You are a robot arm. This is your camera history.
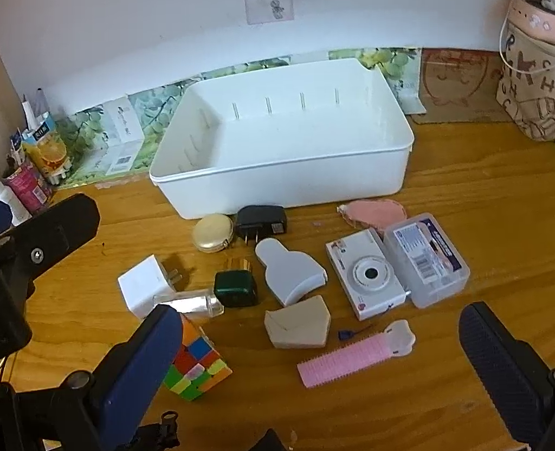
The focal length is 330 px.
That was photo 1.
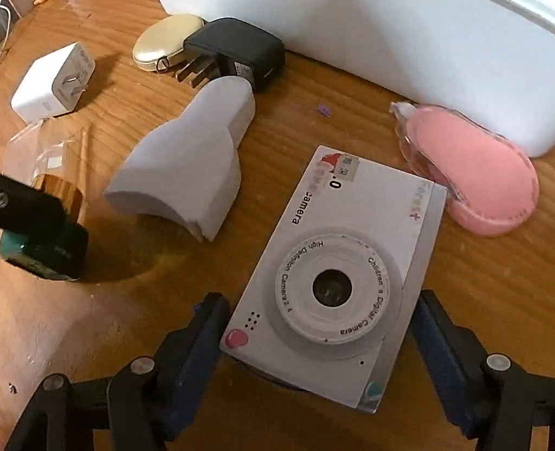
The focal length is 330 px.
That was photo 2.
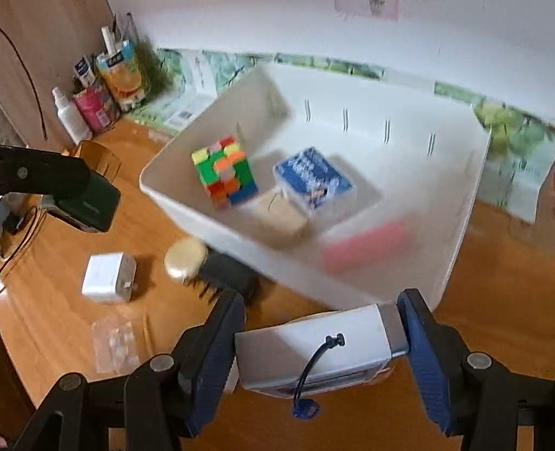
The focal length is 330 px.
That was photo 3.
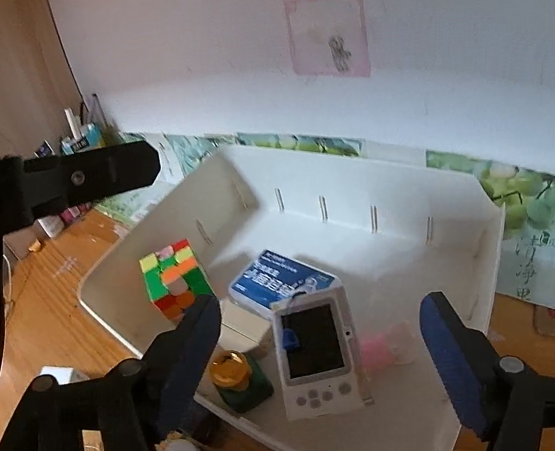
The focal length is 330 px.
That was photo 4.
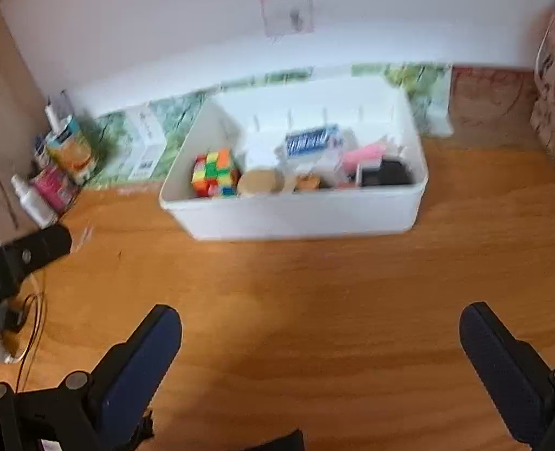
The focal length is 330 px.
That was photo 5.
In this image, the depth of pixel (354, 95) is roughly 49.4 cm.
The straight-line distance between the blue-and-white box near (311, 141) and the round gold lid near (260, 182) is 9.9 cm.
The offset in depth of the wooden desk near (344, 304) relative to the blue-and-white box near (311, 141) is -12.1 cm.
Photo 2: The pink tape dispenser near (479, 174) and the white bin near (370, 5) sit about 8.7 cm from each other.
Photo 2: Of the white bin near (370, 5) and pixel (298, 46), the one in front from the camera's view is the white bin near (370, 5).
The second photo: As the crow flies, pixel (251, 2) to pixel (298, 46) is 3.9 cm.
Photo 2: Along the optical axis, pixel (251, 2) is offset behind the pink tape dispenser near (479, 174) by 3.7 cm.
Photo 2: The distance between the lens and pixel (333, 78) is 17.3 cm.
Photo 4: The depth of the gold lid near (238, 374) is 22.2 cm.
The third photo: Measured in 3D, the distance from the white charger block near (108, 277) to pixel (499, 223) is 44.4 cm.
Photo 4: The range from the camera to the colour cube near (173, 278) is 29.1 cm.
